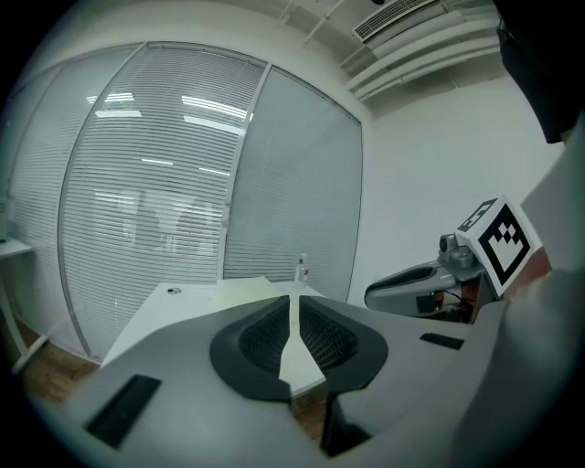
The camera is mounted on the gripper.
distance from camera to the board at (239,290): 53.2 cm
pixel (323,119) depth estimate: 104.4 cm
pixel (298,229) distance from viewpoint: 94.1 cm
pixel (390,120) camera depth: 117.8 cm
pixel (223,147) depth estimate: 66.0 cm
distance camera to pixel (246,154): 73.6 cm
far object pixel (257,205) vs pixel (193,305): pixel (257,205)
